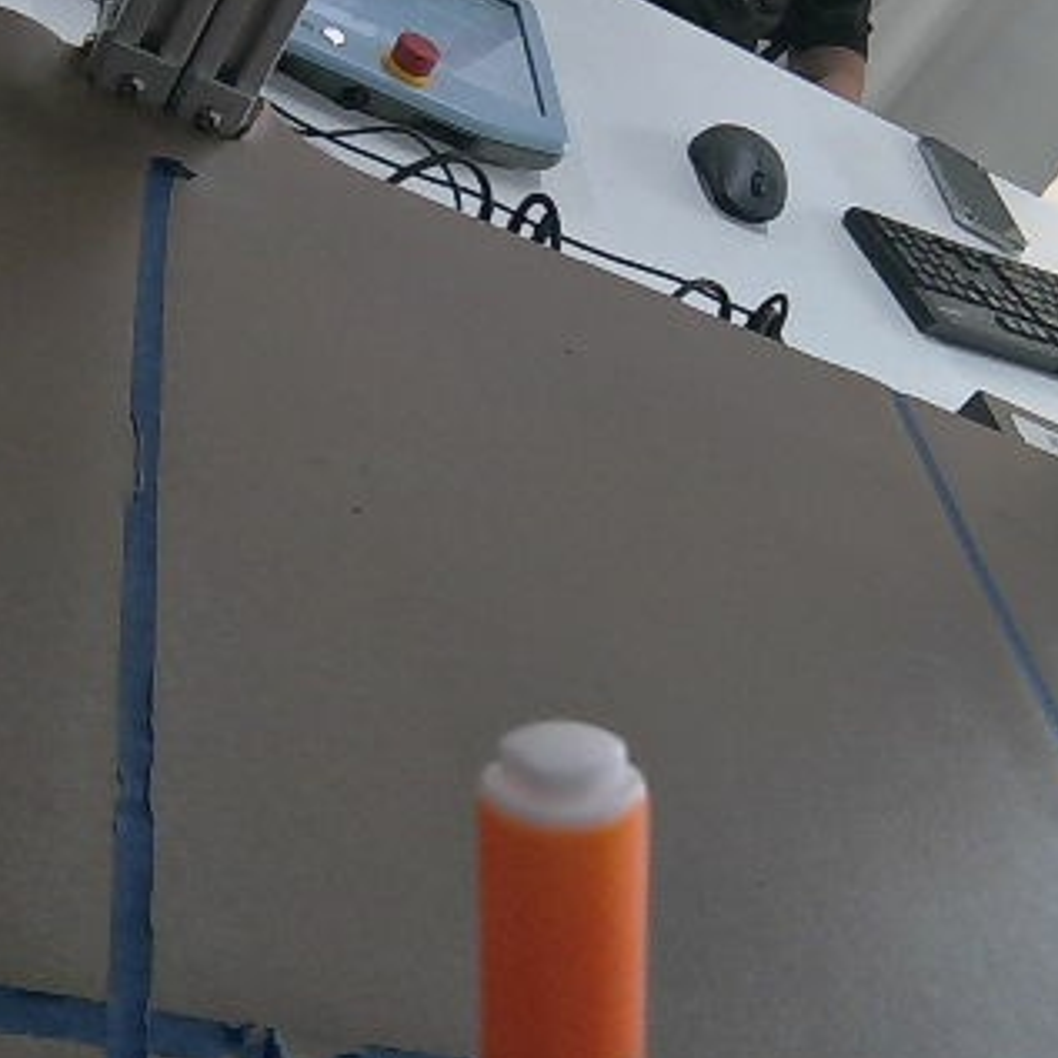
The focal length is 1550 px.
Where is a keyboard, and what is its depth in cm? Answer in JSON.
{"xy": [976, 298], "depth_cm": 122.2}
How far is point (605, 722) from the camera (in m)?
0.495
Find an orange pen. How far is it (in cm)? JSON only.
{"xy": [562, 799], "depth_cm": 14.1}
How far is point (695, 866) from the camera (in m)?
0.468
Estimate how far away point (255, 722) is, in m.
0.420
